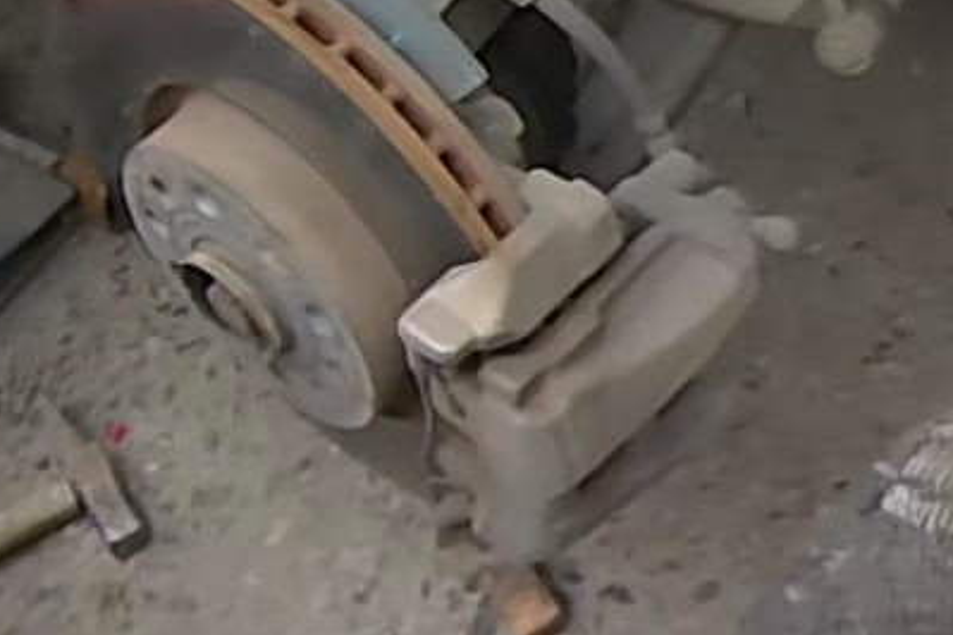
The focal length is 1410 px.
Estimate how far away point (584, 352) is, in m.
0.502
